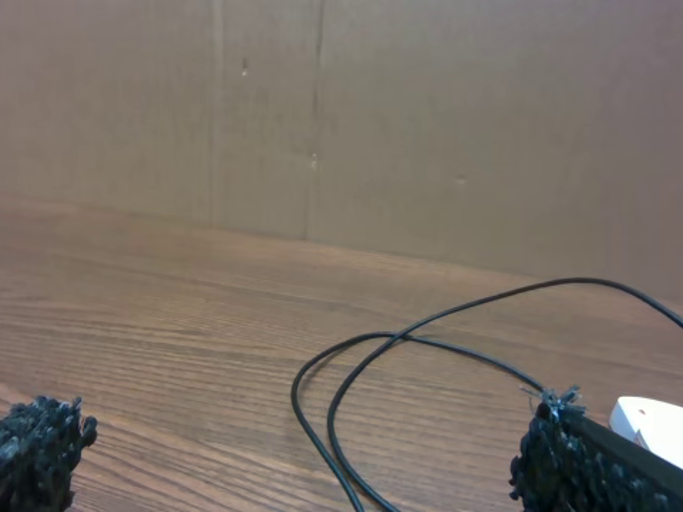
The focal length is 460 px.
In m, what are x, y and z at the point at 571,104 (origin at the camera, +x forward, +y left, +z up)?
(0.527, -0.253, 0.168)

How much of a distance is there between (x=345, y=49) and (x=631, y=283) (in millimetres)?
452

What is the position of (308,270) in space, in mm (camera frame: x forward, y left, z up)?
(571, 42, -18)

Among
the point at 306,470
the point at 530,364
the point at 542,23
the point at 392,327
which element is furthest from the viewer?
the point at 542,23

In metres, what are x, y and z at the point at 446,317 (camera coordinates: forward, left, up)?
(0.499, -0.110, -0.065)

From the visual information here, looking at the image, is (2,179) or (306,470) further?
(2,179)

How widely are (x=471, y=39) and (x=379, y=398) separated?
403mm

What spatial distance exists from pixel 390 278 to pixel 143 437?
1.117 feet

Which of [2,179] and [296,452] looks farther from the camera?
[2,179]

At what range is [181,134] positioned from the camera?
2.095 feet

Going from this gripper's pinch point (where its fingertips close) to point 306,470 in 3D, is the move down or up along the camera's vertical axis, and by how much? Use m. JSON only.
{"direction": "down", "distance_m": 0.108}

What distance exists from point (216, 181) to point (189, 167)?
0.045 metres

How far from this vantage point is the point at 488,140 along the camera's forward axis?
0.561 metres

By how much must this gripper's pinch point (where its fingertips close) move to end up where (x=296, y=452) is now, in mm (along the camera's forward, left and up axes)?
(224, 24, -102)

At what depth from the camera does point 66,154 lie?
0.690 meters

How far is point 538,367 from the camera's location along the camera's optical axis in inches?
17.04

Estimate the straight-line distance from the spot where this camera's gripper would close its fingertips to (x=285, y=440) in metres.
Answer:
0.253

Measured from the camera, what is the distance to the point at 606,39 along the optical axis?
49.7cm

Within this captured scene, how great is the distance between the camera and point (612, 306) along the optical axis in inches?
21.70

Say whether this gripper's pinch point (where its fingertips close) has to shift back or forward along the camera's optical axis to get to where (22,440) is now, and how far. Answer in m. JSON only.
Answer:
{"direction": "back", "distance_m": 0.023}

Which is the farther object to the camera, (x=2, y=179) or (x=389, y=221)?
(x=2, y=179)

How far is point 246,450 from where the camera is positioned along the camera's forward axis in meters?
0.315

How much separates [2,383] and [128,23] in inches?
19.00

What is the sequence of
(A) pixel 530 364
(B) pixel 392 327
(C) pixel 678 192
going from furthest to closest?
1. (C) pixel 678 192
2. (B) pixel 392 327
3. (A) pixel 530 364

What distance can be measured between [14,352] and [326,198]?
1.305 feet

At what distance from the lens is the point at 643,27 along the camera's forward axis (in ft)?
1.595

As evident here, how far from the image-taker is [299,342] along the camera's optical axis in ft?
1.428
